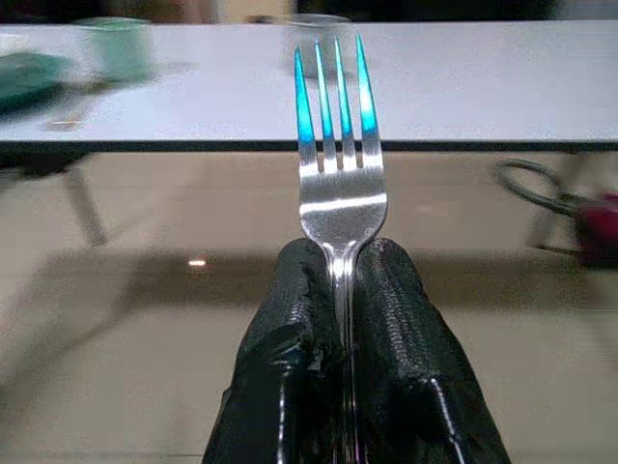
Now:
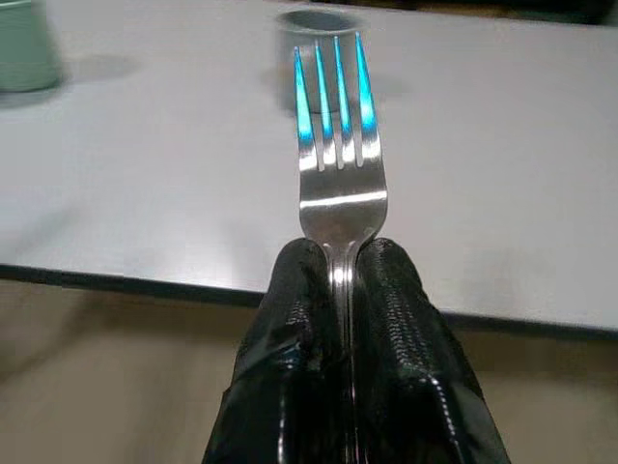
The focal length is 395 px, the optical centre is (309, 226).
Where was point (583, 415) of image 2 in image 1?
[566, 338]
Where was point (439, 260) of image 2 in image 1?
[421, 133]
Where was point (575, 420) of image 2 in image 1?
[560, 343]
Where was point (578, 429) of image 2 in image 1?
[563, 348]
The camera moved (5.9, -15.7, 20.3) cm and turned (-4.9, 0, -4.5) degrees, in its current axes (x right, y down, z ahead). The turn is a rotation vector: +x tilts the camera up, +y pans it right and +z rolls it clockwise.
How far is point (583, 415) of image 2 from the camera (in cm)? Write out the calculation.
In image 1: (566, 338)
Lens distortion: small
Corrected for the turn = (566, 338) rotated by (4.9, 0, 4.5) degrees = (552, 322)
Disparity in y = 322 - 415 = -93 px
Pixels from centre = 322 - 226 = 96 px
Depth = (focal length · move down - pixels from centre · move ahead) / disparity = (395 · (-15.7) - 96 · 20.3) / (-93) = (-6201.5 - 1948.8) / (-93) = -8150.3 / (-93) = 87.6 cm
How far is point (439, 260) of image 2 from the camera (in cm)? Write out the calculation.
In image 1: (421, 133)
Lens distortion: small
Corrected for the turn = (421, 133) rotated by (4.9, 0, 4.5) degrees = (432, 106)
Disparity in y = 106 - 260 = -154 px
Pixels from centre = 106 - 226 = -120 px
Depth = (focal length · move down - pixels from centre · move ahead) / disparity = (395 · (-15.7) - (-120) · 20.3) / (-154) = (-6201.5 - (-2436)) / (-154) = -3765.5 / (-154) = 24.5 cm
